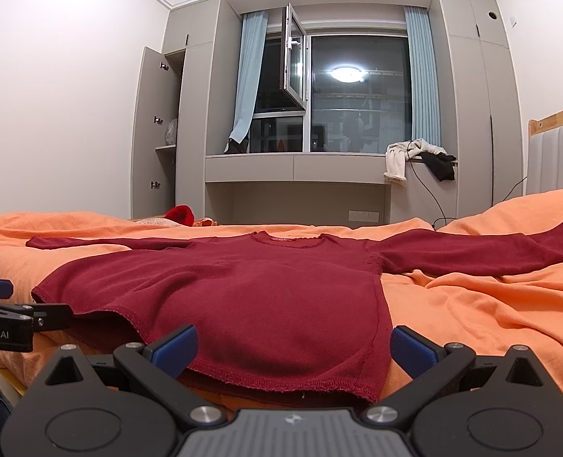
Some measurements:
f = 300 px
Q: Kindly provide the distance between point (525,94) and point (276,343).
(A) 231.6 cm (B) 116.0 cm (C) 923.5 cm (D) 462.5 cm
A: (A)
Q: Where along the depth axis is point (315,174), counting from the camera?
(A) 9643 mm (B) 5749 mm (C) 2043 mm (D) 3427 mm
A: (C)
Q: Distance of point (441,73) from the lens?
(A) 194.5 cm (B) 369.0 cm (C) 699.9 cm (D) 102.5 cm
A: (A)
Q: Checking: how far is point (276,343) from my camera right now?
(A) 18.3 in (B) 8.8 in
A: (B)
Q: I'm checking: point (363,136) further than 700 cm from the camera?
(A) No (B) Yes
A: (A)
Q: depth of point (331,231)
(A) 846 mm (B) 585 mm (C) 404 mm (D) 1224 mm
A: (A)
